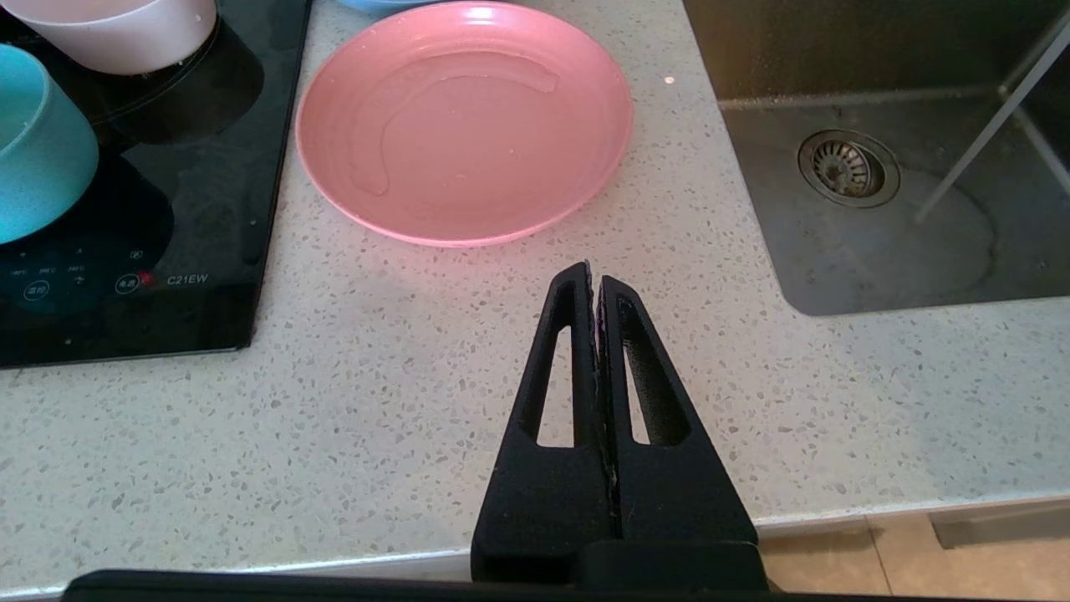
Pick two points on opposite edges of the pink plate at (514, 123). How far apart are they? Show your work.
Actual size ≈ 20.5 cm
Opposite edges: (297, 123), (632, 123)
Size in pixels = 632 − 297 = 335 px
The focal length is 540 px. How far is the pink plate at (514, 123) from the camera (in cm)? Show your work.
Depth = focal length × actual size / size in pixels = 540 × 20.5 / 335 = 33.0 cm
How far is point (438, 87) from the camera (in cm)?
38.0
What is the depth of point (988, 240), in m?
0.59
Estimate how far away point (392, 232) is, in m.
0.30
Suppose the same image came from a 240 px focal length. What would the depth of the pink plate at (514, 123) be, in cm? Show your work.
Depth = focal length × actual size / size in pixels = 240 × 20.5 / 335 = 14.7 cm
